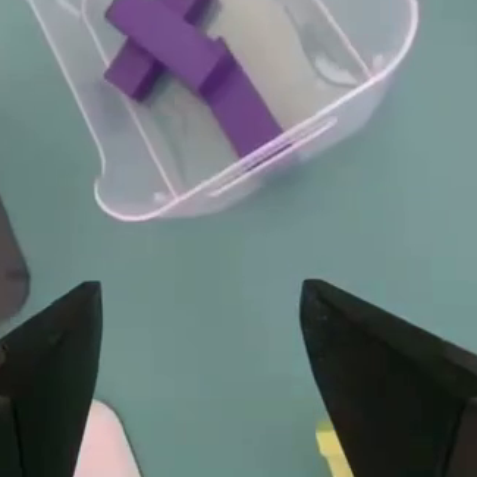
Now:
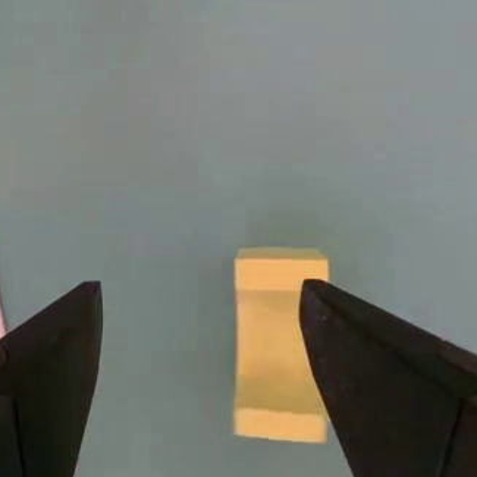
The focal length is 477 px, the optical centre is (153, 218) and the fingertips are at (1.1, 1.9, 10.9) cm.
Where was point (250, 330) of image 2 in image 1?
out of view
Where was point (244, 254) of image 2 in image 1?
[320, 430]
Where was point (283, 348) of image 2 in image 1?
out of view
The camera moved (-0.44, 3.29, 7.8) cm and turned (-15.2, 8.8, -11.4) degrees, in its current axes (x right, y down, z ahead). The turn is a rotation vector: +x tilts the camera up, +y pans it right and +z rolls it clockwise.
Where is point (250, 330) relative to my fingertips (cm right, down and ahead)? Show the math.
In image 1: out of view, so can't triangulate
Depth by eye ≈ 16.1 cm
Right of the camera = (x - centre x) * depth / focal length = (250 - 153) * 16.1 / 477 = 3.3 cm
Down from the camera = (y - centre y) * depth / focal length = (330 - 218) * 16.1 / 477 = 3.8 cm
From the fingertips = (right, down, depth) - fingertips = (3.3, 3.8, 16.1) - (1.1, 1.9, 10.9) = (2.2, 1.9, 5.2) cm
Between the fingers? no
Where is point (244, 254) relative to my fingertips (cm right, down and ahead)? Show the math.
In image 1: (320, 430)
Lens distortion: small
Without the rotation = (320, 430) rotated by (15.2, -8.8, 11.4) degrees = (204, 306)
Parallax in y = 306 - 254 = 52 px
Pixels from centre = 306 - 218 = 88 px
Depth = (focal length * move down - pixels from centre * move ahead) / parallax = (477 * 3.29 - 88 * 7.8) / 52 = (1569.33 - 686.4) / 52 = 882.93 / 52 = 17.0 cm
Right of the camera = (x - centre x) * depth / focal length = (244 - 153) * 17.0 / 477 = 3.2 cm
Down from the camera = (y - centre y) * depth / focal length = (254 - 218) * 17.0 / 477 = 1.3 cm
From the fingertips = (right, down, depth) - fingertips = (3.2, 1.3, 17.0) - (1.1, 1.9, 10.9) = (2.1, -0.6, 6.1) cm
Between the fingers? no
